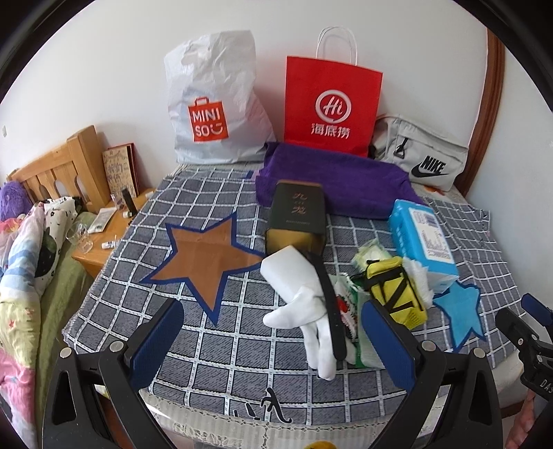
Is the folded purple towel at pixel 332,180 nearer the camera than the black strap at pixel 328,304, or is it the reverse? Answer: The black strap, it seems.
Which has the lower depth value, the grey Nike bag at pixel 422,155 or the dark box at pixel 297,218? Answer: The closer one is the dark box.
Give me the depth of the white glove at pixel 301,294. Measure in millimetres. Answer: 211 mm.
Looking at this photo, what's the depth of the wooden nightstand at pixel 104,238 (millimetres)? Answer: 541 mm, roughly.
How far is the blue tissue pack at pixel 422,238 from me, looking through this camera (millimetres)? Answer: Close to 267 mm.
